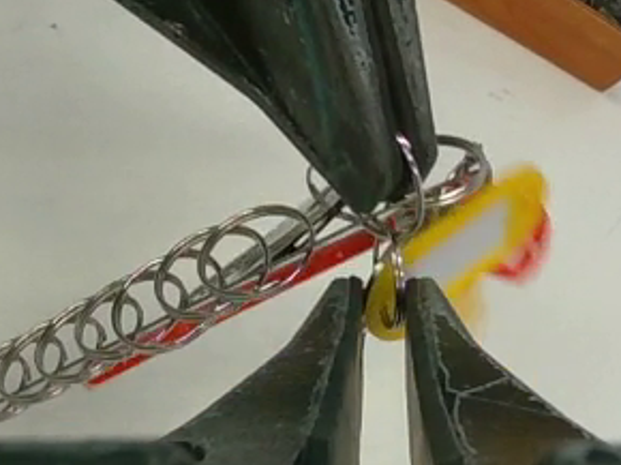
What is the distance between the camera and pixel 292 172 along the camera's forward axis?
38.9 cm

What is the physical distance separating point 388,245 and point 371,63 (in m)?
0.034

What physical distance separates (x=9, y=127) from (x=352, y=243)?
0.214m

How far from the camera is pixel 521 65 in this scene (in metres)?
0.543

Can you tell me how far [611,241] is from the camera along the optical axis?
50.6cm

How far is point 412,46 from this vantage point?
0.426 feet

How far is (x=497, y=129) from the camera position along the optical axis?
49.5 cm

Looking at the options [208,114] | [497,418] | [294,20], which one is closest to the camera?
[497,418]

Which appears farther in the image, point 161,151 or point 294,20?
point 161,151

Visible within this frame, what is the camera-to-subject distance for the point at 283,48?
13.5 cm

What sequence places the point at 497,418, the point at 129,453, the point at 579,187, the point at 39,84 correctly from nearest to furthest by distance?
the point at 129,453 < the point at 497,418 < the point at 39,84 < the point at 579,187

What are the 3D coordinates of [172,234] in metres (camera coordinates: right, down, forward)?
(-0.054, 0.001, 0.339)

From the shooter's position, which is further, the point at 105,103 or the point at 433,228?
the point at 105,103

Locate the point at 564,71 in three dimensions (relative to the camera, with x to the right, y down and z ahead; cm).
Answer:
(17.9, -11.3, 57.1)

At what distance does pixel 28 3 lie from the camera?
353 mm

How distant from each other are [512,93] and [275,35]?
414mm

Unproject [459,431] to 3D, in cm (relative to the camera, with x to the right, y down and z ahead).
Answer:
(1.4, 1.9, 8.1)

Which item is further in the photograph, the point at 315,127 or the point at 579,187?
the point at 579,187

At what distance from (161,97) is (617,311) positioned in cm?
28.5

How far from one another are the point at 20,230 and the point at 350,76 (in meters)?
0.212

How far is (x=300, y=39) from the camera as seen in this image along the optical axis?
0.426 feet

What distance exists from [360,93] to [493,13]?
0.441m

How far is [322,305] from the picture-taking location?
12.9cm
